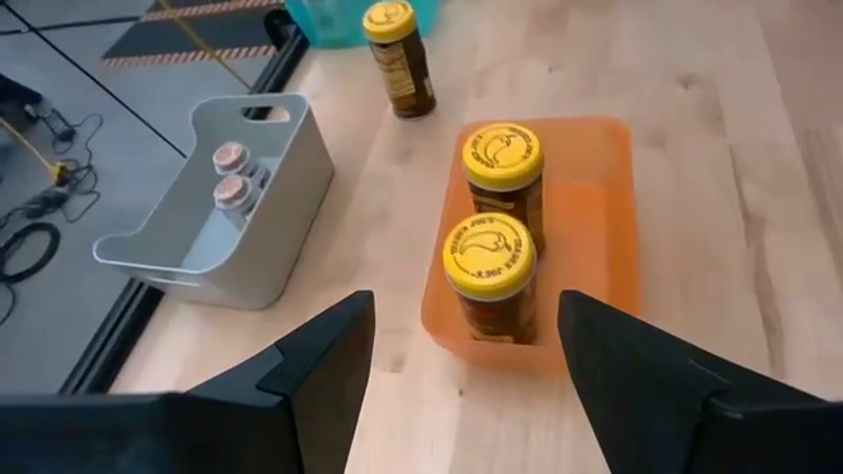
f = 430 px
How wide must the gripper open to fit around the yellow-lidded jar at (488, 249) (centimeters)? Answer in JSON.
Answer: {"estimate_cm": 4.4}
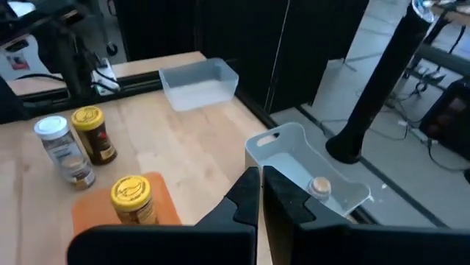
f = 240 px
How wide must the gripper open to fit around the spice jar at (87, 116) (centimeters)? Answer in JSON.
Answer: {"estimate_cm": 4.3}
